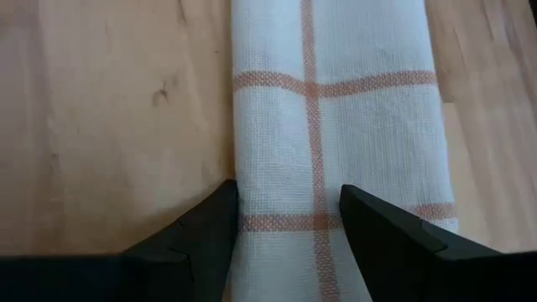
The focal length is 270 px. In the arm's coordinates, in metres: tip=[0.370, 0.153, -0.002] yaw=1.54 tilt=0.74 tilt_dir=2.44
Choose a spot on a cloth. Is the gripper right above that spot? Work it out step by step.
Cloth: at (338, 111)
Going straight down, the gripper lands at: (293, 198)
Offset right in the picture ≈ 0.018 m
Offset up in the picture ≈ 0.038 m
Picture right, in the arm's axes = (cos(yaw), sin(yaw)) = (cos(1.54), sin(1.54)) = (0.031, 1.000)
Picture up, in the arm's axes = (-sin(yaw), cos(yaw)) = (-1.000, 0.031)
Move = offset right × picture right + offset up × picture up = 0.018 × (0.031, 1.000) + 0.038 × (-1.000, 0.031) = (-0.037, 0.019) m
Target = tip + move = (0.370, 0.153) + (-0.037, 0.019) = (0.333, 0.172) m
Length of the move = √((-0.037)² + 0.019²) = 0.042 m
Lined up (within 0.02 m)? 0.042 ≥ 0.02, so no
